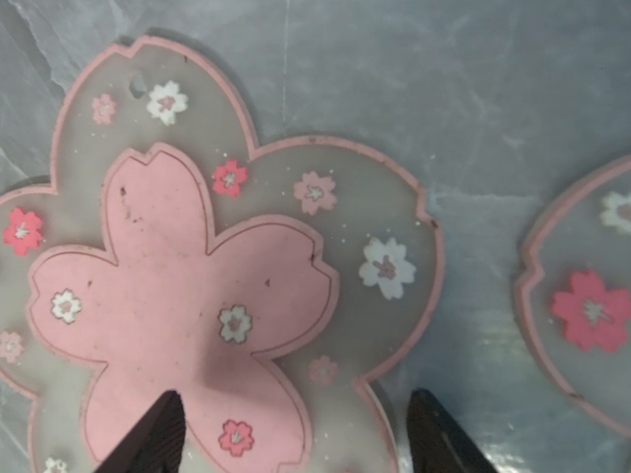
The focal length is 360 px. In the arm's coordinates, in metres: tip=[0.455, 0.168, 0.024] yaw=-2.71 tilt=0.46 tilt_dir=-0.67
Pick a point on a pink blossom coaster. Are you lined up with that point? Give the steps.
Pink blossom coaster: pixel (216, 266)
Spot straight below the gripper: (296, 390)
Offset right in the picture ≈ -0.023 m
Offset up in the picture ≈ 0.033 m
Picture right, in the arm's axes = (cos(yaw), sin(yaw)) = (cos(-2.71), sin(-2.71)) = (-0.908, -0.418)
Picture up, in the arm's axes = (-sin(yaw), cos(yaw)) = (0.418, -0.908)
Move = offset right * picture right + offset up * picture up = -0.023 * (-0.908, -0.418) + 0.033 * (0.418, -0.908) = (0.035, -0.020) m
Goal = tip + move = (0.455, 0.168) + (0.035, -0.020) = (0.490, 0.148) m
Distance to move = sqrt(0.035^2 + (-0.020)^2) = 0.040 m
Lined up (within 0.02 m)? 0.040 >= 0.02, so no
